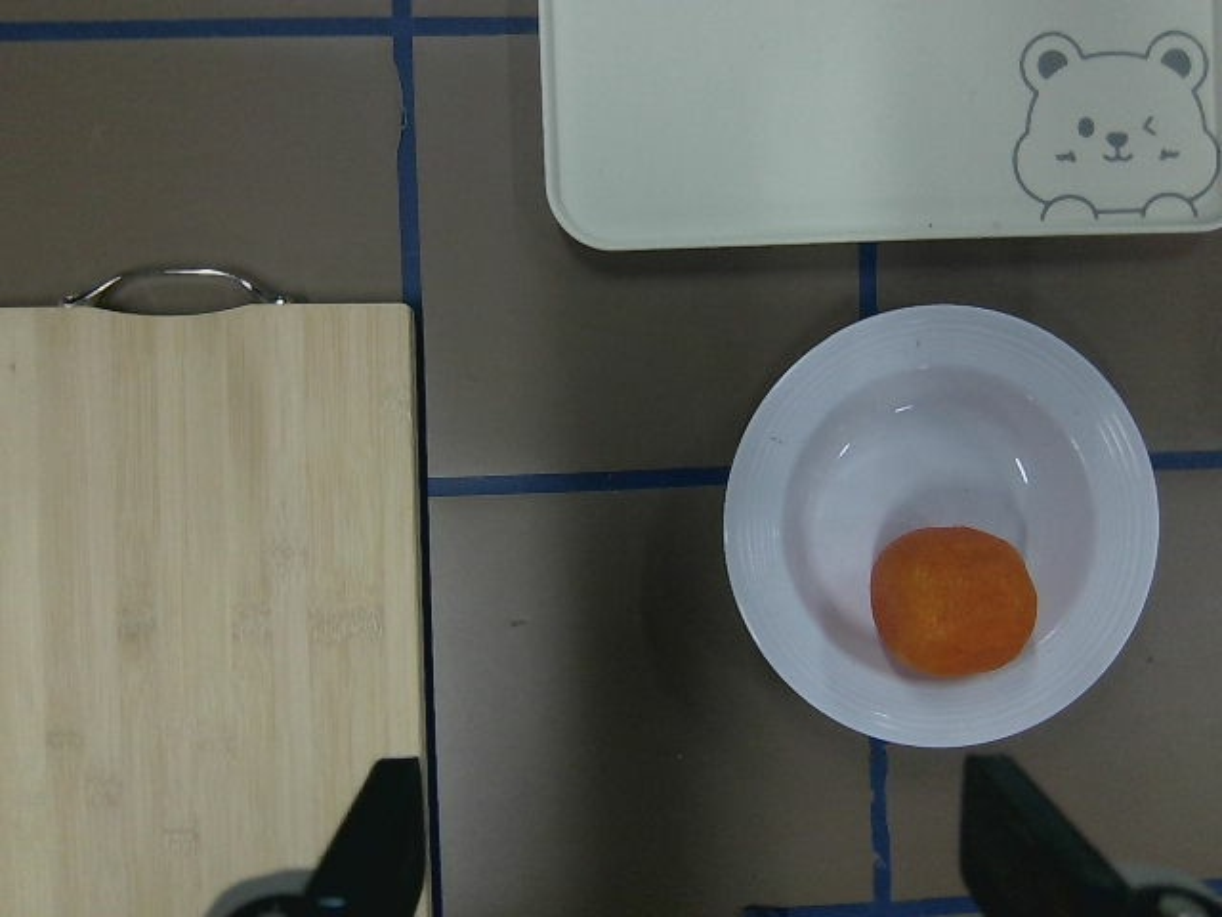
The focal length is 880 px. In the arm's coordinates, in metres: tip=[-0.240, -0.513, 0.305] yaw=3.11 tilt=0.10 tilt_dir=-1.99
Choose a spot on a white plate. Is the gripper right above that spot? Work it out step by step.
White plate: at (930, 415)
Where the gripper would land: (619, 562)
Error right in the picture ≈ 0.166 m
Error up in the picture ≈ 0.075 m
Picture right, in the arm's axes = (cos(yaw), sin(yaw)) = (cos(3.11), sin(3.11)) = (-1.000, 0.032)
Picture up, in the arm's axes = (-sin(yaw), cos(yaw)) = (-0.032, -1.000)
Move = error right * picture right + error up * picture up = 0.166 * (-1.000, 0.032) + 0.075 * (-0.032, -1.000) = (-0.168, -0.070) m
New position = tip + move = (-0.240, -0.513) + (-0.168, -0.070) = (-0.408, -0.583) m
Distance to move = sqrt((-0.168)^2 + (-0.070)^2) = 0.182 m
Lined up (within 0.02 m)? 0.182 >= 0.02, so no
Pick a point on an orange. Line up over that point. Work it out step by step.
Orange: at (951, 591)
Where the gripper would land: (619, 562)
Error right in the picture ≈ 0.151 m
Error up in the picture ≈ -0.008 m
Picture right, in the arm's axes = (cos(yaw), sin(yaw)) = (cos(3.11), sin(3.11)) = (-1.000, 0.032)
Picture up, in the arm's axes = (-sin(yaw), cos(yaw)) = (-0.032, -1.000)
Move = error right * picture right + error up * picture up = 0.151 * (-1.000, 0.032) + (-0.008) * (-0.032, -1.000) = (-0.151, 0.013) m
New position = tip + move = (-0.240, -0.513) + (-0.151, 0.013) = (-0.391, -0.500) m
Distance to move = sqrt((-0.151)^2 + 0.013^2) = 0.152 m
Already lined up (within 0.02 m)? 0.152 >= 0.02, so no
